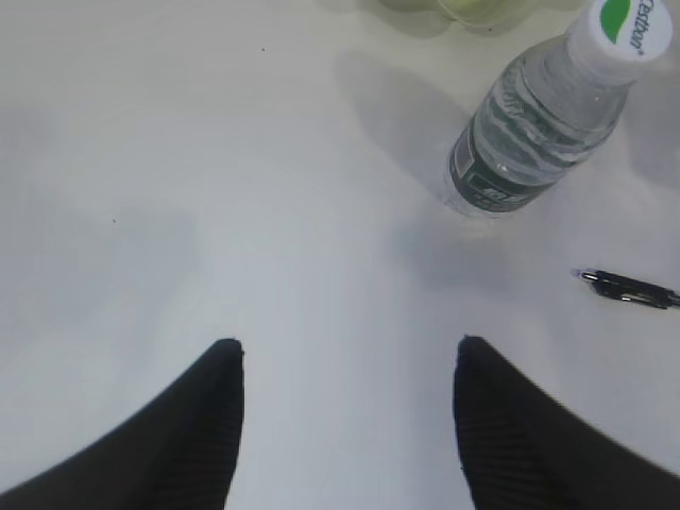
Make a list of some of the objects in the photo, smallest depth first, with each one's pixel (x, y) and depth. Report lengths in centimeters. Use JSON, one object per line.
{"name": "clear plastic water bottle", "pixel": [558, 102], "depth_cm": 22.2}
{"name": "black pen", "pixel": [615, 287], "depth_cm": 34.2}

